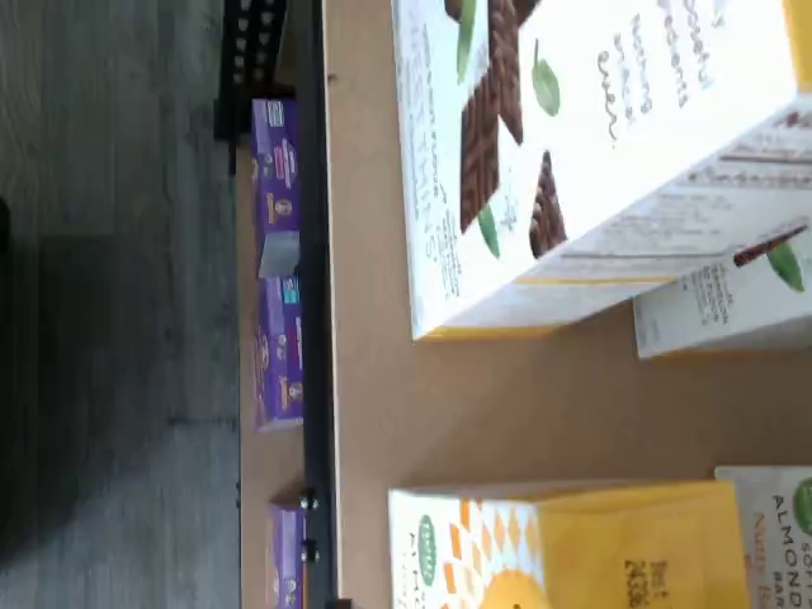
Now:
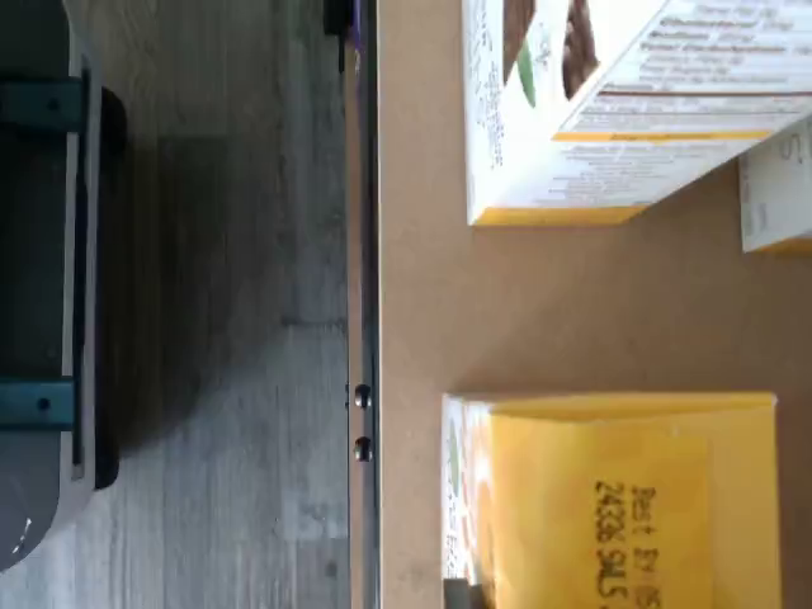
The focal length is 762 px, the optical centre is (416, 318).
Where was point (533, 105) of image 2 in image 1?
[497, 256]
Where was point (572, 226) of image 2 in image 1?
[501, 339]
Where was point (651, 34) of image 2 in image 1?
[612, 224]
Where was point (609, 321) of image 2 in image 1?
[536, 422]
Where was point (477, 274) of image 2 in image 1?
[423, 383]
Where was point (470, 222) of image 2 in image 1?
[415, 337]
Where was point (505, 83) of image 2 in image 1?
[463, 231]
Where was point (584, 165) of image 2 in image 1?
[530, 298]
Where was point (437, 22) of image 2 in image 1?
[380, 166]
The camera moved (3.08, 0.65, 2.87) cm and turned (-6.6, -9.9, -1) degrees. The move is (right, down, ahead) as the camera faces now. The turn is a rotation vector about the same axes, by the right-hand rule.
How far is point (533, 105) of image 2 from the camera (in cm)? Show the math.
Match in image 1: (497, 256)
Lens distortion: small
Without the rotation = (497, 256) rotated by (6.6, 9.9, 1) degrees = (639, 165)
Shift in x = 639 - 533 = 106 px
Pixels from centre = 639 - 416 = 223 px
Depth = (focal length × move right - pixels from centre × move ahead) / shift = (762 × 3.08 - 223 × 2.87) / 106 = (2346.96 - 640.01) / 106 = 1706.95 / 106 = 16.1 cm
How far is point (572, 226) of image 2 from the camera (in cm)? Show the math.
Match in image 1: (501, 339)
Lens distortion: small
Without the rotation = (501, 339) rotated by (6.6, 9.9, 1) degrees = (639, 253)
Shift in x = 639 - 572 = 67 px
Pixels from centre = 639 - 416 = 223 px
Depth = (focal length × move right - pixels from centre × move ahead) / shift = (762 × 3.08 - 223 × 2.87) / 67 = (2346.96 - 640.01) / 67 = 1706.95 / 67 = 25.5 cm
